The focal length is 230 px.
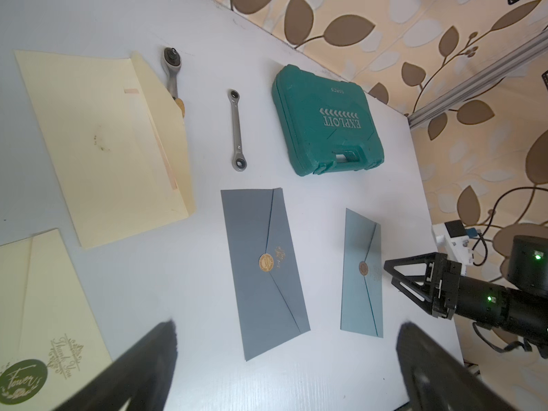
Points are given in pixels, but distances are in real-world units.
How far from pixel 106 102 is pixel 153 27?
0.152 meters

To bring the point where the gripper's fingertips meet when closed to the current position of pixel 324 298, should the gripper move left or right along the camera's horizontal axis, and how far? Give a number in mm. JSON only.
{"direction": "right", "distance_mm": 82}

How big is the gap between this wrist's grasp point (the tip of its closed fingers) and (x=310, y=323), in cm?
30.0

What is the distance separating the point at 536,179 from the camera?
1.739 feet

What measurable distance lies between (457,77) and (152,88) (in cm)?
81.3

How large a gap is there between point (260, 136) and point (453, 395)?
39.3 centimetres

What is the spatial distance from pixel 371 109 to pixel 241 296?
1.977 ft

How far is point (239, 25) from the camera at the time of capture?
46.1 centimetres

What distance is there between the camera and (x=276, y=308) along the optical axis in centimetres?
34.1

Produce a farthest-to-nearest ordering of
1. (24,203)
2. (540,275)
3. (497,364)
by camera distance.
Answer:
(497,364) > (540,275) > (24,203)

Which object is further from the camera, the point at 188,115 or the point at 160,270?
the point at 188,115

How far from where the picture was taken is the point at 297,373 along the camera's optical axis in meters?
0.331

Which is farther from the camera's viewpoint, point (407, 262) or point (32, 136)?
point (407, 262)

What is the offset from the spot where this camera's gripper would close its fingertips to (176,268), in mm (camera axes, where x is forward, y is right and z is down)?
(196, -125, 22)

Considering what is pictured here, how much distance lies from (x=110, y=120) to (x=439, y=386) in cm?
37.6

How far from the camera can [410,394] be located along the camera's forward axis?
0.083m

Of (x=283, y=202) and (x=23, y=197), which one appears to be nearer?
(x=23, y=197)

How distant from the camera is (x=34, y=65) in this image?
0.277 m

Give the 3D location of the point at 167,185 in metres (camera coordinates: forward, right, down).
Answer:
(0.312, -0.139, -0.025)

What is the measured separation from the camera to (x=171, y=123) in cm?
33.6

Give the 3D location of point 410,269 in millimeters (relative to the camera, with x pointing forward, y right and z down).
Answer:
(375, 233, 101)

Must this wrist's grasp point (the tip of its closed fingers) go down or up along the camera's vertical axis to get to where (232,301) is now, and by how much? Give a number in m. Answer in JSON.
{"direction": "down", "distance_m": 0.071}

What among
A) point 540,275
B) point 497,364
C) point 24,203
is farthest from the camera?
point 497,364

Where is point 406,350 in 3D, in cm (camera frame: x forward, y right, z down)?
(8.6, 5.1, 5.3)

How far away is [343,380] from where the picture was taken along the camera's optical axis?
365 millimetres

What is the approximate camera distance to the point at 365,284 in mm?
446

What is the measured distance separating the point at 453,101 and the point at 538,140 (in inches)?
9.66
